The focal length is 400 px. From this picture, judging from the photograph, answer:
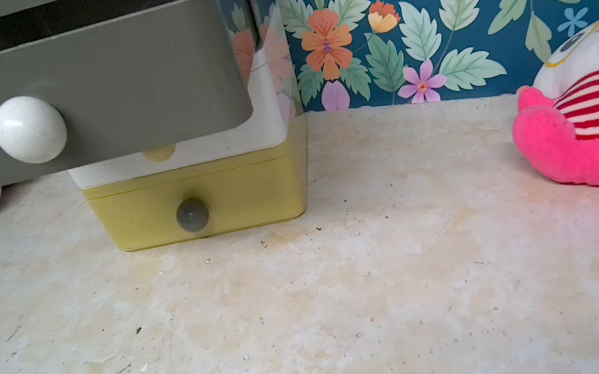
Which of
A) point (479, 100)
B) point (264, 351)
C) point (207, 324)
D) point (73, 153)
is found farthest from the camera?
point (479, 100)

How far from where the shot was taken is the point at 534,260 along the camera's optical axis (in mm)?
281

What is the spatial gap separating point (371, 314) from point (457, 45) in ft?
1.212

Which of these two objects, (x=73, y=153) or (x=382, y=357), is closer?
(x=73, y=153)

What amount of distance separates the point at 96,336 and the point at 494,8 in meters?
0.522

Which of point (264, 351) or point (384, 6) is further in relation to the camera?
point (384, 6)

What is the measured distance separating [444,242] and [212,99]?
0.210m

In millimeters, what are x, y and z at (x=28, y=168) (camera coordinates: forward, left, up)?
(225, 147, 8)

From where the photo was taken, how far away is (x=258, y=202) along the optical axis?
1.227ft

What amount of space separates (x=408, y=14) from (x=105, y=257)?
1.429ft

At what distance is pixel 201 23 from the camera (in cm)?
19.1

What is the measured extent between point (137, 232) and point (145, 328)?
10.5 cm

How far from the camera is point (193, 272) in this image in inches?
14.19

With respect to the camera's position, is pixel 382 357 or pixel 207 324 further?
pixel 207 324

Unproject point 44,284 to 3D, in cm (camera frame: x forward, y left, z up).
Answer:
(40.0, 25.6, -9.3)

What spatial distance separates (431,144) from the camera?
440 millimetres

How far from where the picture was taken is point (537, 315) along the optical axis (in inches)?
9.65

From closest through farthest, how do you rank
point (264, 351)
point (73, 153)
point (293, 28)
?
point (73, 153), point (264, 351), point (293, 28)

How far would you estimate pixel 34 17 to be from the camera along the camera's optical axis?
31.7 cm

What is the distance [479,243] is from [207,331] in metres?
0.219

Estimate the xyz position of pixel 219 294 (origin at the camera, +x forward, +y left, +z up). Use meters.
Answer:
(0.328, 0.066, -0.085)

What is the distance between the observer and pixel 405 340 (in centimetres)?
25.2

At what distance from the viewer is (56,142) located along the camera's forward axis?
0.201m
